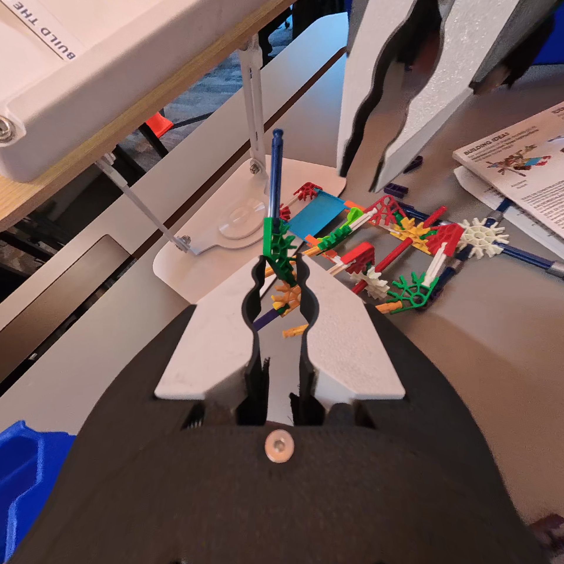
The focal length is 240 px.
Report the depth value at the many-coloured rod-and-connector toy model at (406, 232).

Approx. 19.6 centimetres

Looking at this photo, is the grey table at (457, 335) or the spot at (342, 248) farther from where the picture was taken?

The spot at (342, 248)

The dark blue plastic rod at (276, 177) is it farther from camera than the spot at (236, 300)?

Yep

